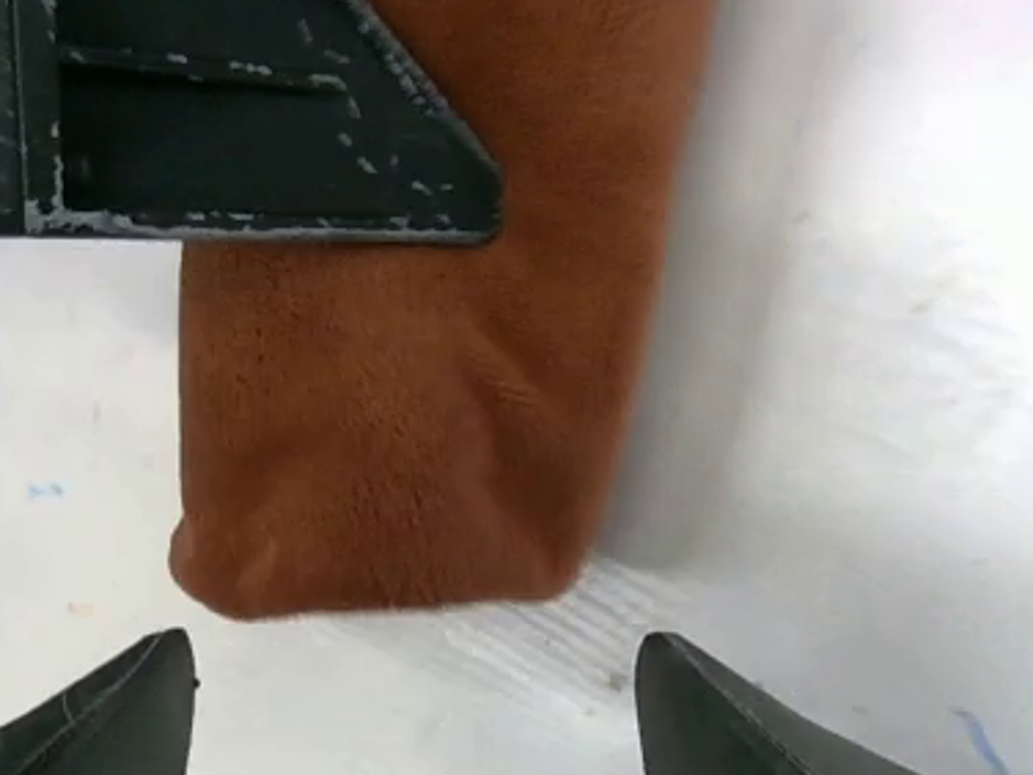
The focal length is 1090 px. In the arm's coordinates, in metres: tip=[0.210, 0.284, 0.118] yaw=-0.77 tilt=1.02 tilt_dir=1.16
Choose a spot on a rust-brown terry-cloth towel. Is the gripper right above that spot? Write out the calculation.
Rust-brown terry-cloth towel: at (405, 416)
Going straight down, the gripper lands at: (652, 630)
Gap right in the picture ≈ -0.028 m
Gap up in the picture ≈ 0.042 m
Picture right, in the arm's axes = (cos(yaw), sin(yaw)) = (cos(-0.77), sin(-0.77)) = (0.718, -0.696)
Picture up, in the arm's axes = (-sin(yaw), cos(yaw)) = (0.696, 0.718)
Move = gap right * picture right + gap up * picture up = -0.028 * (0.718, -0.696) + 0.042 * (0.696, 0.718) = (0.009, 0.050) m
Target = tip + move = (0.210, 0.284) + (0.009, 0.050) = (0.219, 0.334) m
Length of the move = sqrt(0.009^2 + 0.050^2) = 0.051 m
Lined up (within 0.02 m)? 0.051 >= 0.02, so no
